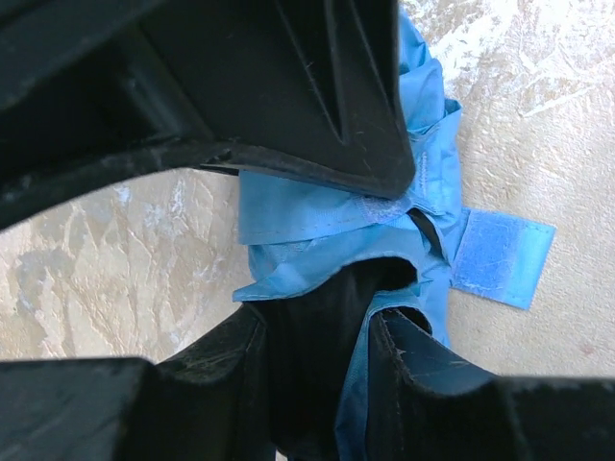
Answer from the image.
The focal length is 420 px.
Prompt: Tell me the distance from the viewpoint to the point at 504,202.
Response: 14 cm, roughly.

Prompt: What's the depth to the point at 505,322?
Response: Looks like 15 cm.

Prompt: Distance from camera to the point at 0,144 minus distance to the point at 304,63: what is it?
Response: Close to -4 cm.

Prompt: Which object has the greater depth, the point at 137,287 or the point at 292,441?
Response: The point at 137,287 is the more distant one.

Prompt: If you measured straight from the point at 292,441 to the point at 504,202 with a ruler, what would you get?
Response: Best guess: 11 cm.

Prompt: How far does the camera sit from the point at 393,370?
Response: 9 cm or so.

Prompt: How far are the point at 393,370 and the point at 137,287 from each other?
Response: Roughly 14 cm in a straight line.

